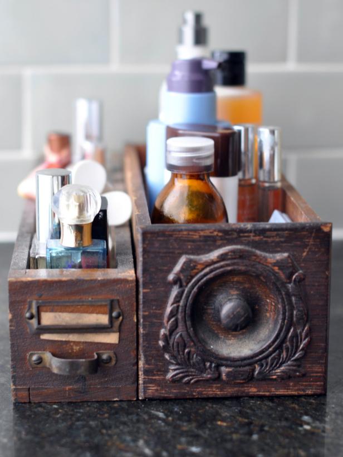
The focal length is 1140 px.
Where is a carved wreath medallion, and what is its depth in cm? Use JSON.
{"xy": [244, 346], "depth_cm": 70.2}
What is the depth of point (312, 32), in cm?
103.2
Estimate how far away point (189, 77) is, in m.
0.826
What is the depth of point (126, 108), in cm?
103.5
